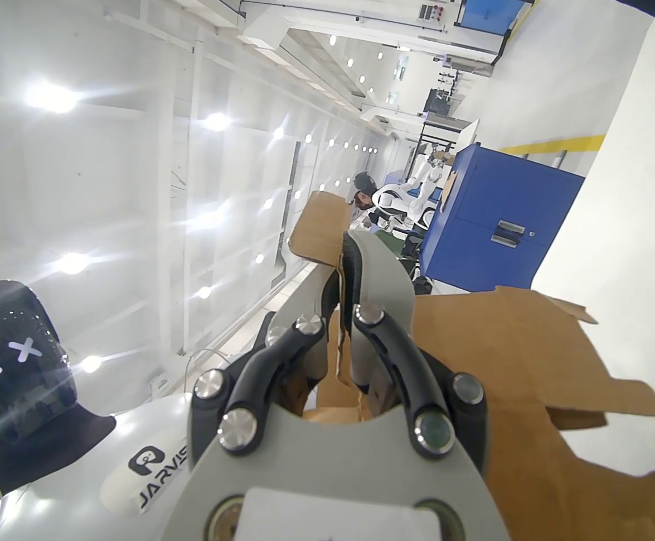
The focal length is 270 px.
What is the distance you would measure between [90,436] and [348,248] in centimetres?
42.7

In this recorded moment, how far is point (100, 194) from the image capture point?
9.702ft

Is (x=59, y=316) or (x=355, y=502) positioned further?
(x=59, y=316)

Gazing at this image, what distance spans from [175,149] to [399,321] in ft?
14.332

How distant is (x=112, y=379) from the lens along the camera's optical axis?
3681mm

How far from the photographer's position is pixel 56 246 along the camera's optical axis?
2756mm

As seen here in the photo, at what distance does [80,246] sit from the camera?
2.949 metres

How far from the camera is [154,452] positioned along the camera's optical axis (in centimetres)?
30.3

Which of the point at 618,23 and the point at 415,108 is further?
the point at 415,108

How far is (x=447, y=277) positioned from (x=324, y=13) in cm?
445.6

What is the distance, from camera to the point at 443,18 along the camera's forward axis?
3.616 m

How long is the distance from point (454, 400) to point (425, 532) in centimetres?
3.1

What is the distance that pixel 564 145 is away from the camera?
180.7 cm

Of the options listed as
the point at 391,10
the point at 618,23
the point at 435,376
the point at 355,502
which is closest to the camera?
the point at 355,502

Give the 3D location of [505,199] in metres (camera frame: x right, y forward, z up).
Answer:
(0.744, 1.048, 0.291)

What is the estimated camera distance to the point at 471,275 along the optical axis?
119.9 centimetres

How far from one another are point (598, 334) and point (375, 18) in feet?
16.113

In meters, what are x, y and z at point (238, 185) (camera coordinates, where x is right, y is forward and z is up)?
(-1.497, 4.618, 1.512)

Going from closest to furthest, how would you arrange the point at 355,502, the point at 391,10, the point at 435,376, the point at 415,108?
the point at 355,502 → the point at 435,376 → the point at 391,10 → the point at 415,108

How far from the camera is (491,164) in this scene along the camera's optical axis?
1.029 metres

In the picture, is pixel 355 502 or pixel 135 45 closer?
pixel 355 502

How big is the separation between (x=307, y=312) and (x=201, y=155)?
14.776ft

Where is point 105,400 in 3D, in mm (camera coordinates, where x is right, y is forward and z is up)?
(-3036, 3667, -1796)
